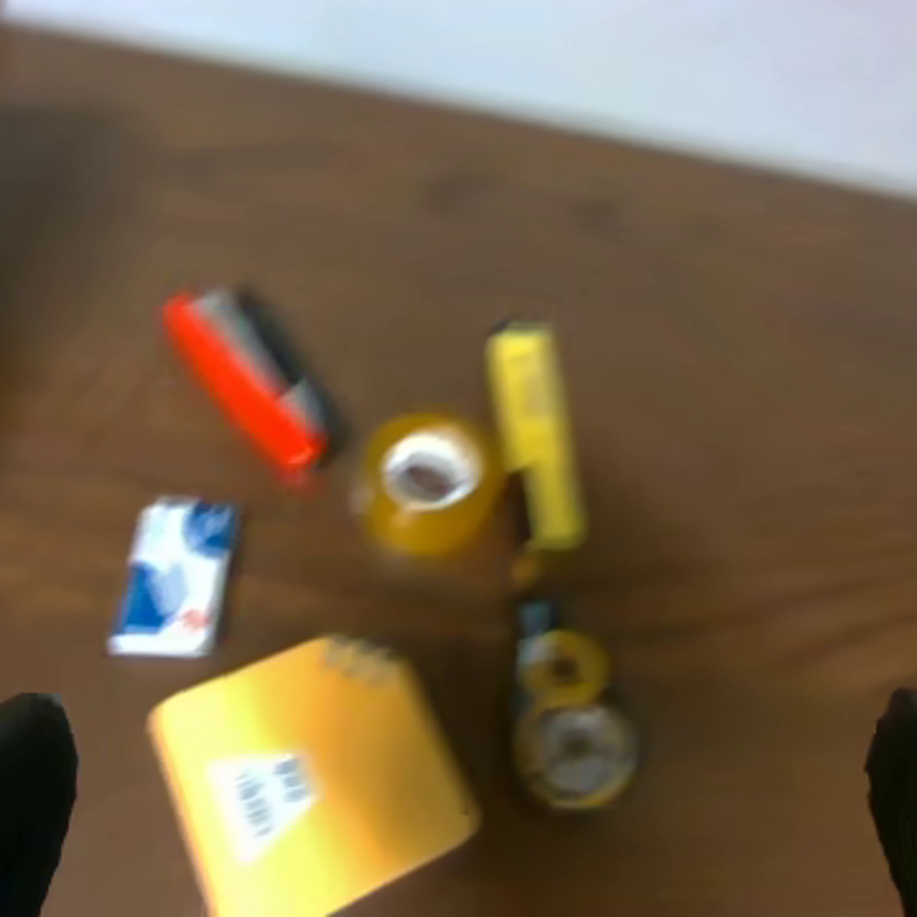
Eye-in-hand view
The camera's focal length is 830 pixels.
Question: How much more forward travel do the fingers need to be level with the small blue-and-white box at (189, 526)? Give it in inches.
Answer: 7.4

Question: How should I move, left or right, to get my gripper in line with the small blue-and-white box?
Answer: left

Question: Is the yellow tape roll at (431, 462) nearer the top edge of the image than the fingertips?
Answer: yes

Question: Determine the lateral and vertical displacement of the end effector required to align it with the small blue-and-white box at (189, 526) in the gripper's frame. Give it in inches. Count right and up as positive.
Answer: (-3.9, -3.0)

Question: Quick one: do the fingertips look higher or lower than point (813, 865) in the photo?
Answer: higher

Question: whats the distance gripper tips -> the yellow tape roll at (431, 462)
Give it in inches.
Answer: 9.5

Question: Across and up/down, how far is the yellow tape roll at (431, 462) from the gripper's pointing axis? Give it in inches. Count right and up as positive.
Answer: (-0.5, -2.8)

